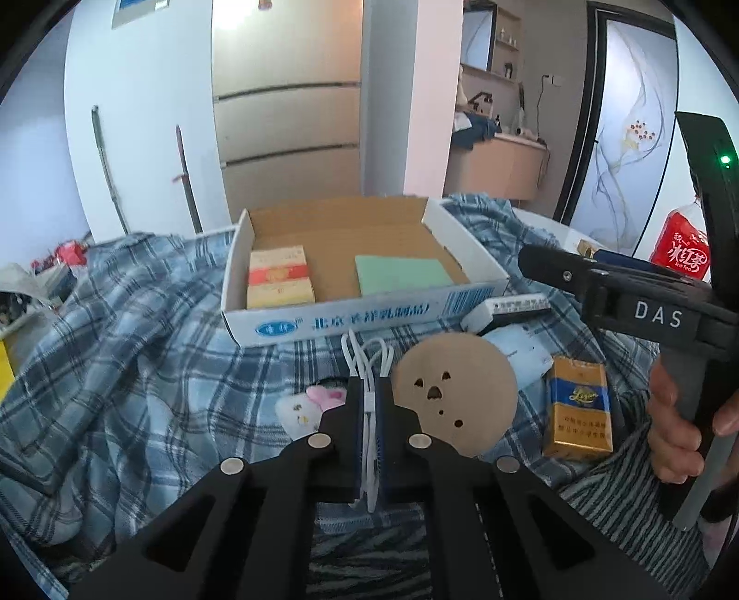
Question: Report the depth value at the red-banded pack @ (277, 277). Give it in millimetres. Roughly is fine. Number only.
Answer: 239

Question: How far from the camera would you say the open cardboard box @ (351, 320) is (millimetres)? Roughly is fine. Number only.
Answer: 216

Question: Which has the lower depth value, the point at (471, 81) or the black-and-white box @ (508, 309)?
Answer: black-and-white box @ (508, 309)

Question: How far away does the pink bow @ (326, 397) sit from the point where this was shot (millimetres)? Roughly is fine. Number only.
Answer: 161

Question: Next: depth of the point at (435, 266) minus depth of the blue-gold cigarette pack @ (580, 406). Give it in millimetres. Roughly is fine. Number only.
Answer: 148

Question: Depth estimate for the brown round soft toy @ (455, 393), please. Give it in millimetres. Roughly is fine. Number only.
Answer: 159

